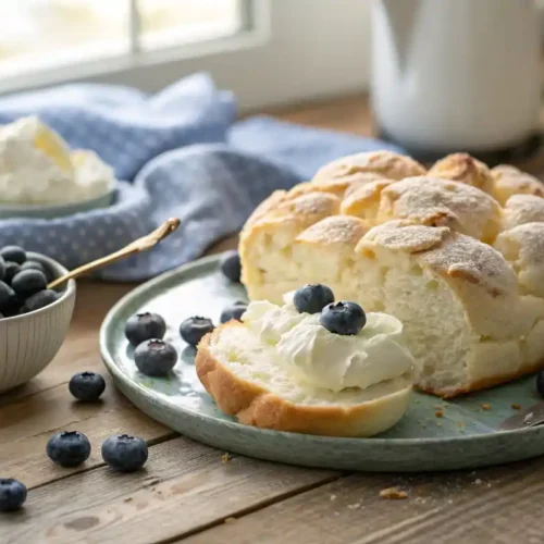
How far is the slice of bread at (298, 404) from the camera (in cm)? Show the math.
Endpoints: (195, 355), (401, 419)
True span ≈ 7.7 cm
Span in pixels = √((401 - 195)² + (419 - 355)²) = 216 px
Focal length ≈ 2050 px
Depth = focal length × true span / span in pixels = 2050 × 7.7 / 216 = 73.1 cm
